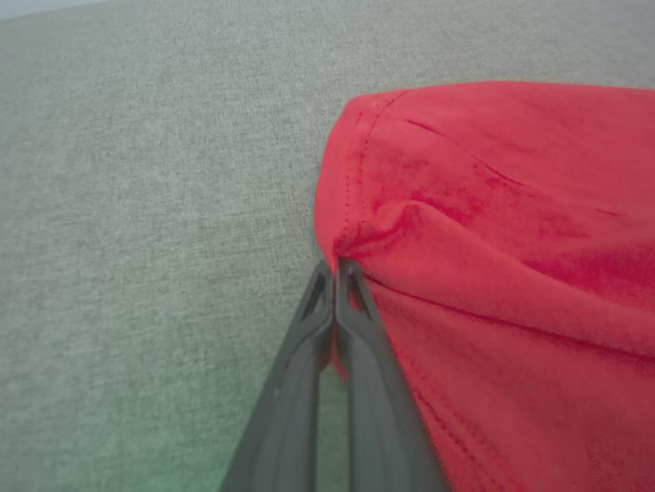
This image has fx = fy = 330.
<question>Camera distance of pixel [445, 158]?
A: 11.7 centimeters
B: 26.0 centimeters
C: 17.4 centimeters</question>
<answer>A: 11.7 centimeters</answer>
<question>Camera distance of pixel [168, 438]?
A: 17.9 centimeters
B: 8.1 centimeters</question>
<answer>B: 8.1 centimeters</answer>
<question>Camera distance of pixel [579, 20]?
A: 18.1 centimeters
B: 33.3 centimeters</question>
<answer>A: 18.1 centimeters</answer>
